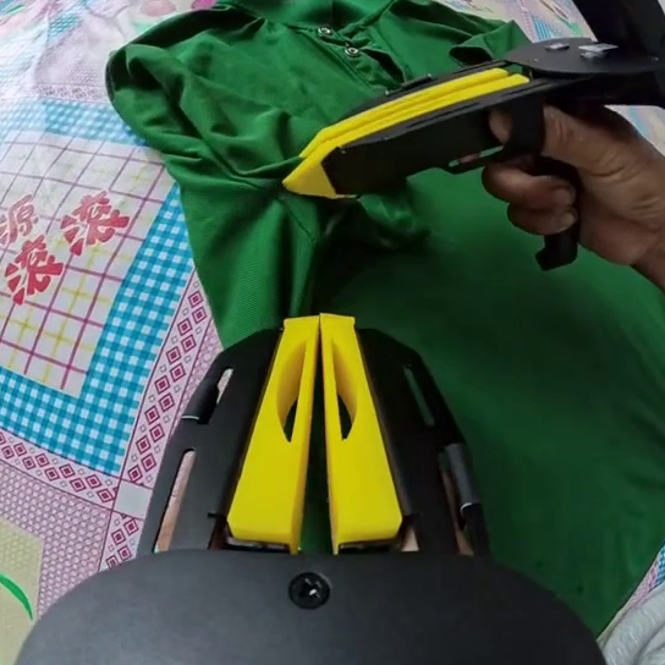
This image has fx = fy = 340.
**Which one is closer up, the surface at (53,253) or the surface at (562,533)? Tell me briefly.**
Pretty sure it's the surface at (53,253).

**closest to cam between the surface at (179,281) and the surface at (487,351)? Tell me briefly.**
The closer one is the surface at (179,281).

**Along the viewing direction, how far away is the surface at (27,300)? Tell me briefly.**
It's 6.4 inches away.

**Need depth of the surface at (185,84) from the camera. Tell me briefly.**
Depth: 7.4 inches.

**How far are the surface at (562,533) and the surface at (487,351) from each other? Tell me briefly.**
Roughly 6.4 inches.

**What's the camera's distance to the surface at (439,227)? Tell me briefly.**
Roughly 9.2 inches.

